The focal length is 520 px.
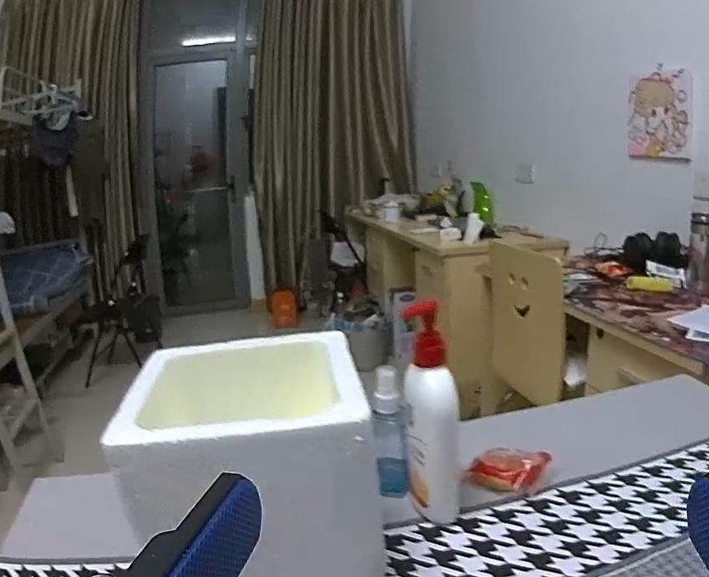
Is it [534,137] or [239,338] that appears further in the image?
[239,338]

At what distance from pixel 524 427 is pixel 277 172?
334.4 cm

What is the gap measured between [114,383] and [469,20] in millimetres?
2878

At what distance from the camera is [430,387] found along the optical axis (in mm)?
404

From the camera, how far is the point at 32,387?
1.809 meters

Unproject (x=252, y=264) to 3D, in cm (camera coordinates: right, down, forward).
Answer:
(-77.9, -18.8, 389.8)

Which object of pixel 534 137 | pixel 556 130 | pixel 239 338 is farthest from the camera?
pixel 239 338

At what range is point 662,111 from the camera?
4.538 ft

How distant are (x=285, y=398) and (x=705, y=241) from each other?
117.3 centimetres

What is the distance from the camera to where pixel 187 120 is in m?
3.657

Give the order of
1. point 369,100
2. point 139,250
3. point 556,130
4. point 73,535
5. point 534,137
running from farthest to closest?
point 369,100 > point 139,250 > point 534,137 > point 556,130 > point 73,535

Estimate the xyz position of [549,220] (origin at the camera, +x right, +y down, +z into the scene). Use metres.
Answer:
(0.841, -0.307, 2.137)

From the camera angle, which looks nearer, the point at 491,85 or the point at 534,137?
the point at 534,137

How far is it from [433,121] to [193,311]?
2276 millimetres

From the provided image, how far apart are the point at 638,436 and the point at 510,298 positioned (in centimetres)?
84.0

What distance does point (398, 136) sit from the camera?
3796 millimetres

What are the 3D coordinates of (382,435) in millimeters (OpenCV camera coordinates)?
(23, 136, 470)

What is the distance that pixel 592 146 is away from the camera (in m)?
1.787

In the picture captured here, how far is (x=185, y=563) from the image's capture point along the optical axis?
8.0 centimetres

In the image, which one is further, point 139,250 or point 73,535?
point 139,250

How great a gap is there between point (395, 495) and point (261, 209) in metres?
3.404

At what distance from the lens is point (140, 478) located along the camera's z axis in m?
0.293

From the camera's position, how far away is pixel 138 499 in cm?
29.6
